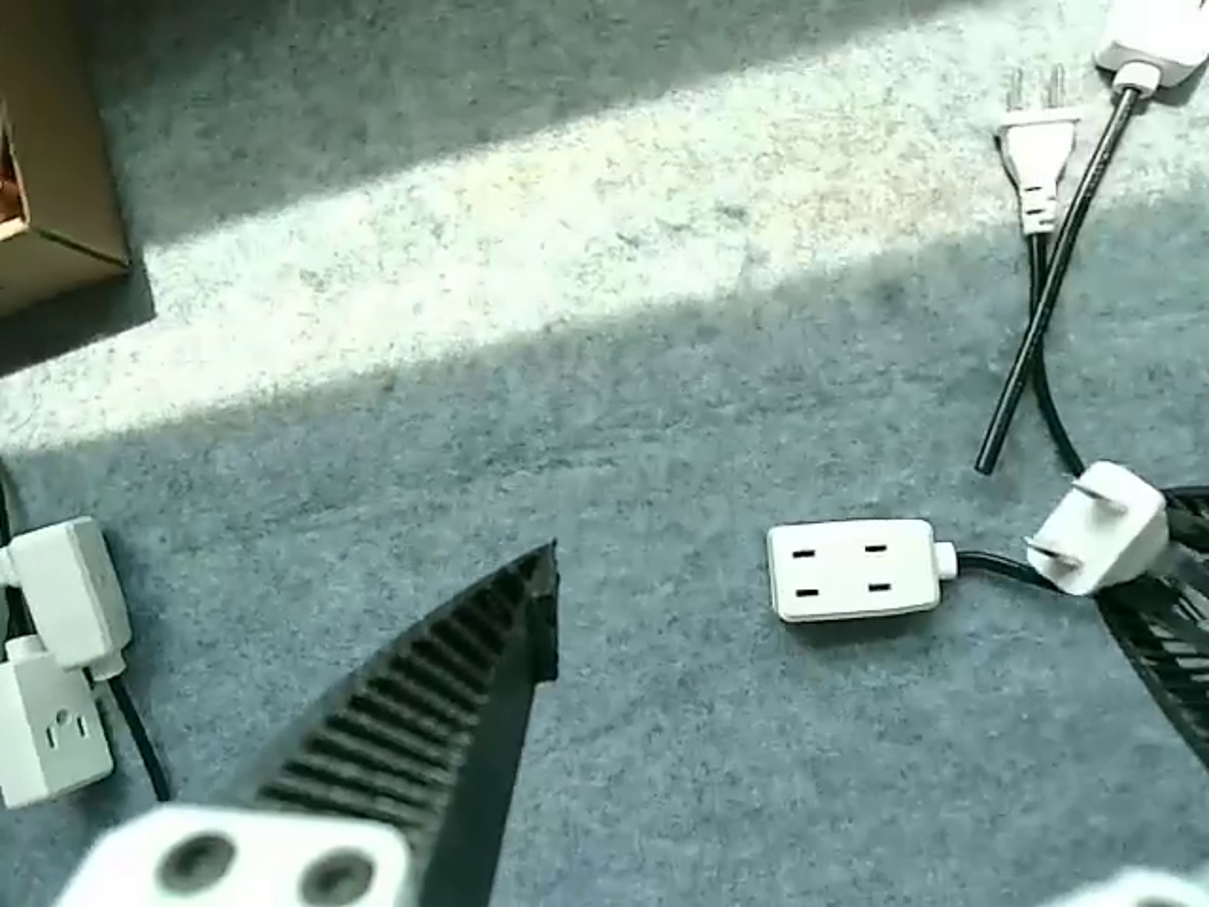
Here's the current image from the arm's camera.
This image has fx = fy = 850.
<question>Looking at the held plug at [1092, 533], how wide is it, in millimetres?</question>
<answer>roughly 24 mm</answer>
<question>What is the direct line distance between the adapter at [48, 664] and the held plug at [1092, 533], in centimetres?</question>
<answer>roughly 32.0 cm</answer>
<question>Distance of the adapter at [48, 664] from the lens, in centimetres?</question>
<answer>roughly 29.6 cm</answer>
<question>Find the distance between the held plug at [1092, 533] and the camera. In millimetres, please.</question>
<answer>roughly 149 mm</answer>
